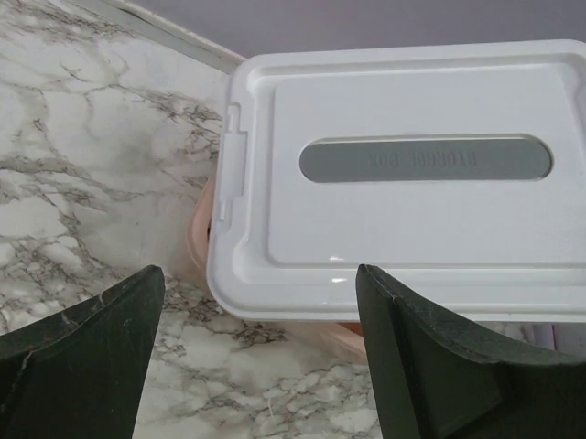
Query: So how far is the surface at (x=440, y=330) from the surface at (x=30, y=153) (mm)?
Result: 402 mm
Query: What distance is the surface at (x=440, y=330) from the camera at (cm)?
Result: 8.5 cm
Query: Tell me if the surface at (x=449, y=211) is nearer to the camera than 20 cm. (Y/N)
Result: N
